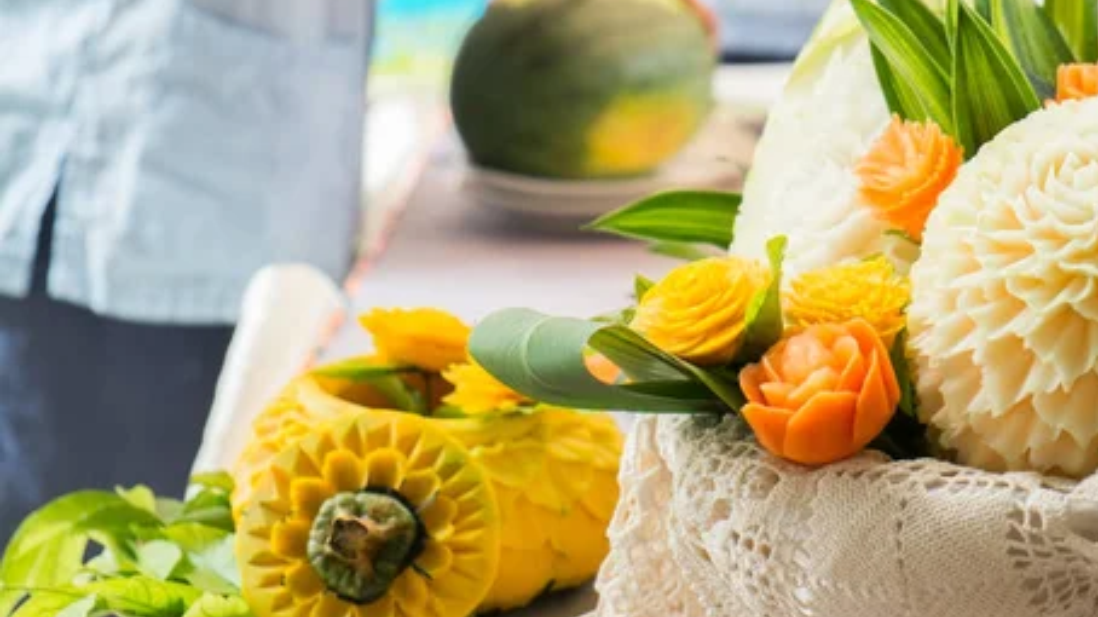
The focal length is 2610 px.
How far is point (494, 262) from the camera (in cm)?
190.2
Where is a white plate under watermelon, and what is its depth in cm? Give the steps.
Location: (678, 173)
Edges: (489, 206), (784, 76)
Span in pixels = sqrt((784 - 489)^2 + (206 - 76)^2) = 322 px
Actual span: about 24.7 cm
Distance from the camera = focal length * actual span / span in pixels = 2610 * 24.7 / 322 = 200.2 cm
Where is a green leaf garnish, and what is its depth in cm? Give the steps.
Location: (567, 373)
Edges: (470, 337), (729, 405)
Span in pixels = sqrt((729 - 470)^2 + (405 - 337)^2) = 268 px
Actual span: about 11.2 cm
Distance from the camera = focal length * actual span / span in pixels = 2610 * 11.2 / 268 = 109.1 cm
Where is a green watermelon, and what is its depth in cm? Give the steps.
Location: (584, 76)
Edges: (453, 102), (714, 52)
Span in pixels = sqrt((714 - 453)^2 + (102 - 52)^2) = 266 px
Actual span: about 19.6 cm
Distance from the camera = focal length * actual span / span in pixels = 2610 * 19.6 / 266 = 192.3 cm
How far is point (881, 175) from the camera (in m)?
1.116
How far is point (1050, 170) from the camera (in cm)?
104.5
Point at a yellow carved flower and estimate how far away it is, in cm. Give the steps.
Location: (368, 535)
Edges: (243, 581), (494, 494)
Span in pixels = sqrt((494 - 243)^2 + (581 - 494)^2) = 266 px
Actual span: about 12.6 cm
Distance from the camera = focal length * actual span / span in pixels = 2610 * 12.6 / 266 = 123.6 cm
